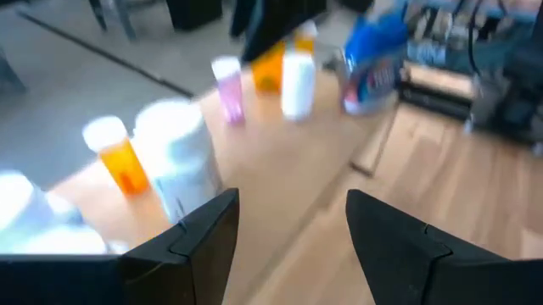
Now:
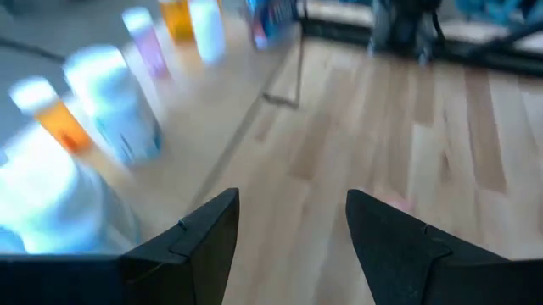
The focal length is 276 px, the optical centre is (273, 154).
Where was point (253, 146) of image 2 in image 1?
[315, 213]
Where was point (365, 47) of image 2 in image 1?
[461, 122]
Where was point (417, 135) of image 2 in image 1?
[530, 248]
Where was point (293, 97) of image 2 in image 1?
[369, 164]
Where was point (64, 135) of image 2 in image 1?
[124, 178]
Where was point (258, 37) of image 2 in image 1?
[349, 100]
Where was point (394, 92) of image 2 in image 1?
[497, 182]
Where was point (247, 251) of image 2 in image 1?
out of view
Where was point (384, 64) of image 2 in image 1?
[485, 145]
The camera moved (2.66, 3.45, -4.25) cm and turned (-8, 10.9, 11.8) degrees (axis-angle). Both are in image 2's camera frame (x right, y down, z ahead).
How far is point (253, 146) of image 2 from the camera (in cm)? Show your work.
Same point in image 1: (315, 213)
Lens distortion: small
Without the rotation = (315, 213) rotated by (8, -10.9, -11.8) degrees = (269, 169)
Disparity in y = 169 − 146 = 23 px
Pixels from centre = 169 − 154 = 15 px
Depth = (focal length × move down − pixels from centre × move ahead) / disparity = (276 × 3.45 − 15 × (-4.25)) / 23 = (952.2 − (-63.75)) / 23 = 1015.95 / 23 = 44.2 cm
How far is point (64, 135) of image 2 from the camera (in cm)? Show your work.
Same point in image 1: (124, 178)
Lens distortion: small
Without the rotation = (124, 178) rotated by (8, -10.9, -11.8) degrees = (55, 180)
Disparity in y = 180 − 135 = 45 px
Pixels from centre = 180 − 154 = 26 px
Depth = (focal length × move down − pixels from centre × move ahead) / disparity = (276 × 3.45 − 26 × (-4.25)) / 45 = (952.2 − (-110.5)) / 45 = 1062.7 / 45 = 23.6 cm
